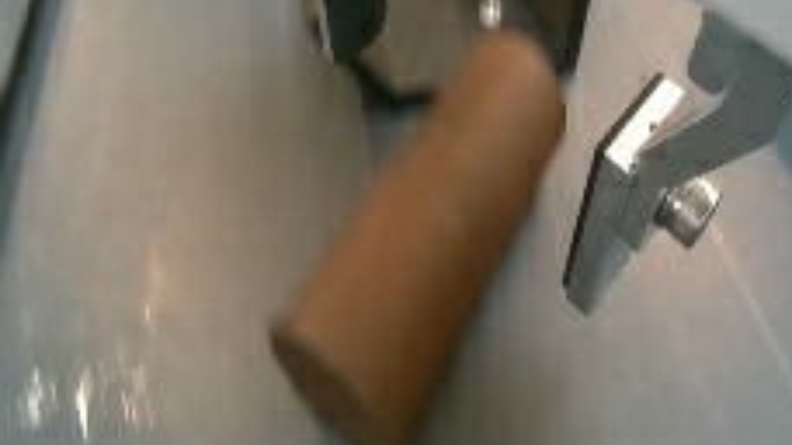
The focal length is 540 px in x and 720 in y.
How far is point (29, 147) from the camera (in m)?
0.207
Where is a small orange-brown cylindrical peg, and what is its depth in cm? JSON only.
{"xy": [369, 338], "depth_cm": 12.6}
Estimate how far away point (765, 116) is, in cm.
8.3
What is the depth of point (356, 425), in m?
0.135
